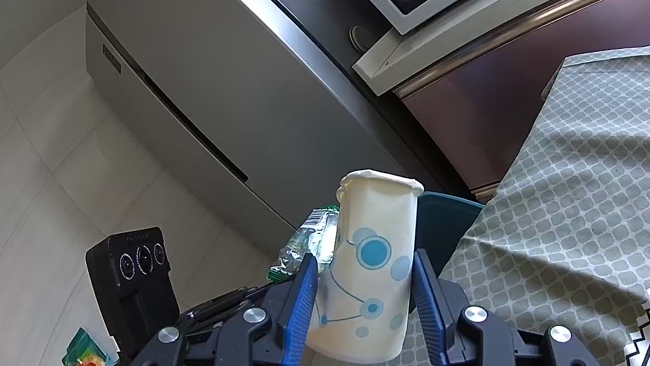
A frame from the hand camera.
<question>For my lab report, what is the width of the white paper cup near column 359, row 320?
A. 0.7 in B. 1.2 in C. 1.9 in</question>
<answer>B</answer>
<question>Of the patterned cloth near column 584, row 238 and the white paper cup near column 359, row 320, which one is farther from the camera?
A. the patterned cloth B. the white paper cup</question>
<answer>A</answer>
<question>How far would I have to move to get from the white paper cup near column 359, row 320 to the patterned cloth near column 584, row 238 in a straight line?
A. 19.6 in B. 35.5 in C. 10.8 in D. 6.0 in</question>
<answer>D</answer>
